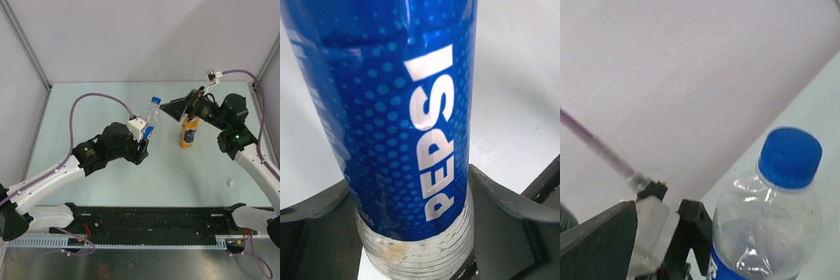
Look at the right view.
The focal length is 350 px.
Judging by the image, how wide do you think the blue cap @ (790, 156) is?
2.9 cm, roughly.
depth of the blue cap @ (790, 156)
17.1 cm from the camera.
